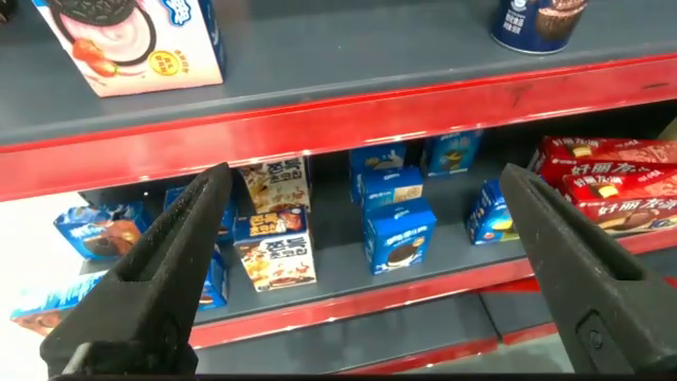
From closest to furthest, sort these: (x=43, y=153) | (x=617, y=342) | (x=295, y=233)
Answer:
(x=617, y=342) → (x=43, y=153) → (x=295, y=233)

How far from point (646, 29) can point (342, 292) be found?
18.47 inches

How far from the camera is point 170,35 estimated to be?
0.643 feet

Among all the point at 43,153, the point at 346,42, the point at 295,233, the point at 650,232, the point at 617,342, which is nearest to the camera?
the point at 617,342

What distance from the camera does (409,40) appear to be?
26.1 cm

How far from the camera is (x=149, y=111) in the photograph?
0.210 meters

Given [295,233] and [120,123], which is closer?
[120,123]

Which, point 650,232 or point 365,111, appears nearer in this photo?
point 365,111

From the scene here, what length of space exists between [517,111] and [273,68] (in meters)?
0.167

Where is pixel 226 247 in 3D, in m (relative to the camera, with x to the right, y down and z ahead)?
(-0.185, 0.086, 0.598)

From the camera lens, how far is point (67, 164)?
8.05 inches

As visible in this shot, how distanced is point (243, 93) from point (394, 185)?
1.111 ft

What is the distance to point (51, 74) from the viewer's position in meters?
0.237

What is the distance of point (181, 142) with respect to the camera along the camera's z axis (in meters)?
0.206

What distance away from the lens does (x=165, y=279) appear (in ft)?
0.257

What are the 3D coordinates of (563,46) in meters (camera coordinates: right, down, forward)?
(0.163, -0.108, 0.250)

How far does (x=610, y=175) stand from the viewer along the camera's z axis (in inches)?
21.94

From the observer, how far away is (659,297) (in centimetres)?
7.2

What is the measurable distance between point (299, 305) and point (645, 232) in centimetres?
62.6

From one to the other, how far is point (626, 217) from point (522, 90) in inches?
20.06

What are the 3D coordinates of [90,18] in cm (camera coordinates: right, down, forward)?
(-12.8, -9.3, 18.4)

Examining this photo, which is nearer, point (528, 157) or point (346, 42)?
point (346, 42)

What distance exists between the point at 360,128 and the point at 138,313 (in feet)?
0.557
